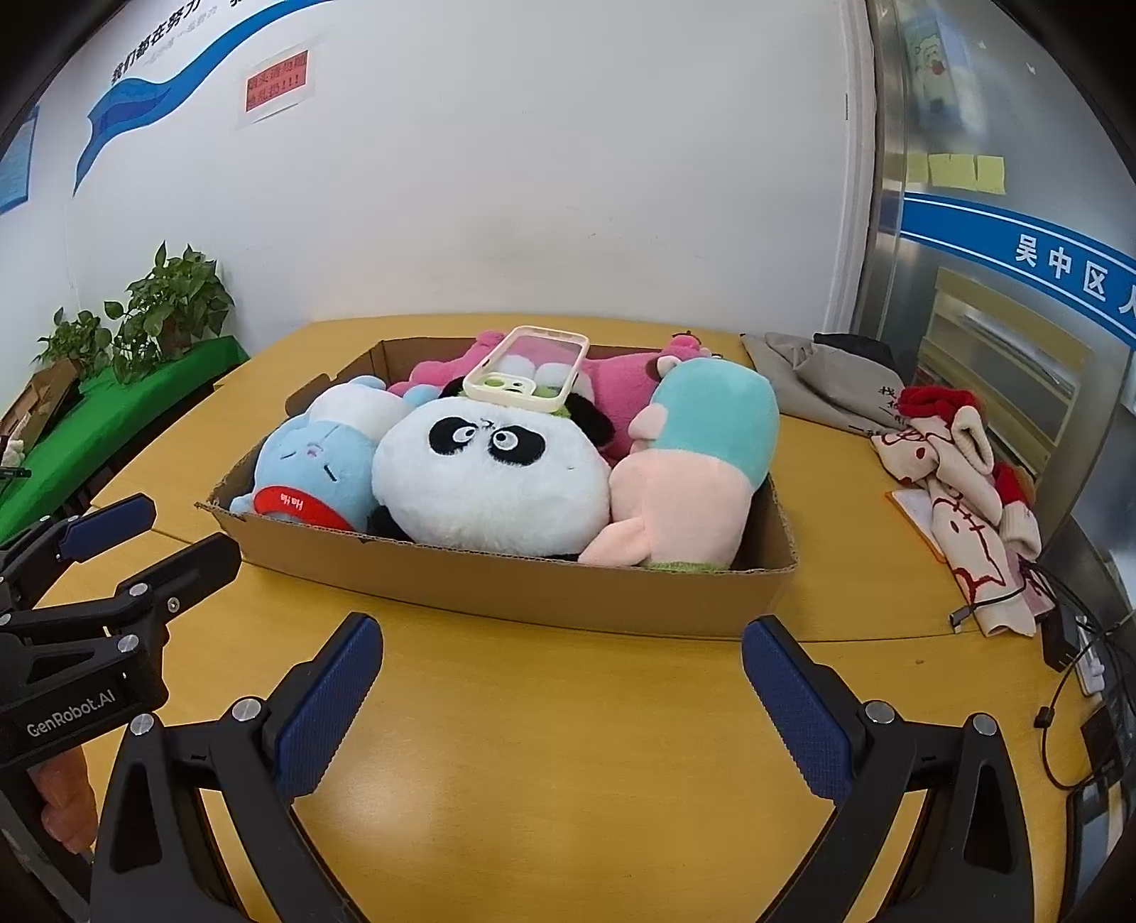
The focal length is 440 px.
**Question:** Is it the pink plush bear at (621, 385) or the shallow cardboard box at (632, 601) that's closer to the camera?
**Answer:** the shallow cardboard box

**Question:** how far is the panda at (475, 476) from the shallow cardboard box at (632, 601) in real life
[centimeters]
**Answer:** 11.7 centimeters

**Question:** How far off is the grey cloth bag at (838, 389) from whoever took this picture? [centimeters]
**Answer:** 57.2 centimeters

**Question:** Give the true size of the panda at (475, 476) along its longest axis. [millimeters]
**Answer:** 152 millimeters

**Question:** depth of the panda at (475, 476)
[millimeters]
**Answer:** 242 millimeters

